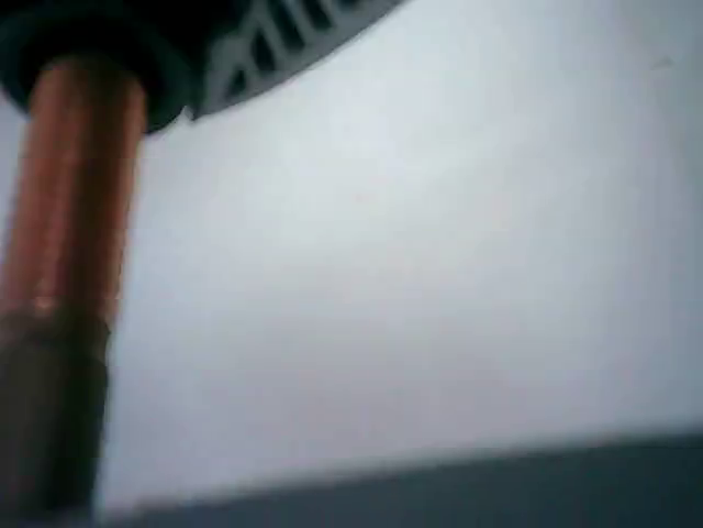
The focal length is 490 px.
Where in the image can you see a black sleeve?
[89, 56]

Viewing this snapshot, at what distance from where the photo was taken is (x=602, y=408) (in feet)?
0.721

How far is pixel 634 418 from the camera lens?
0.217 meters
